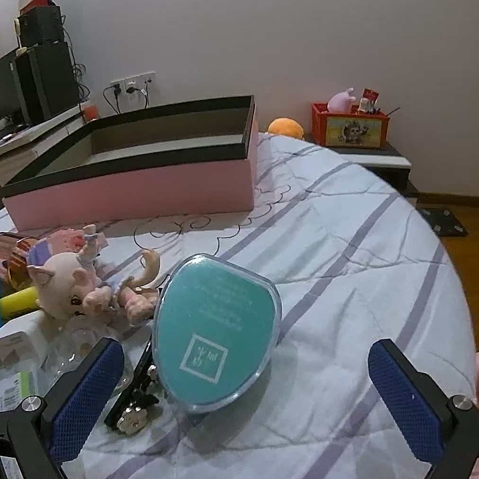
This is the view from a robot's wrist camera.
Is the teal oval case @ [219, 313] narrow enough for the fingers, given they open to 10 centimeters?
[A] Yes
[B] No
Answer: A
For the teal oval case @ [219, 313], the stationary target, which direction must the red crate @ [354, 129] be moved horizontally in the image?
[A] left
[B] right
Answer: A
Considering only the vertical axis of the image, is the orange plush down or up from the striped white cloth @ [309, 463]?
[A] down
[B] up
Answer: B
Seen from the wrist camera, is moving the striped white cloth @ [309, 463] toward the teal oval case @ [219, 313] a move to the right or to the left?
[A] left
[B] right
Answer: A
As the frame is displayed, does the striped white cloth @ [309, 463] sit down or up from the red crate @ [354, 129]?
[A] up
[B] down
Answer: B
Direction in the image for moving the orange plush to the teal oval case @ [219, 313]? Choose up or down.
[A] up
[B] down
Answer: B
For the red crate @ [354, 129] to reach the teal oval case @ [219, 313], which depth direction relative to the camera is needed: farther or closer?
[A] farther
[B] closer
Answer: B
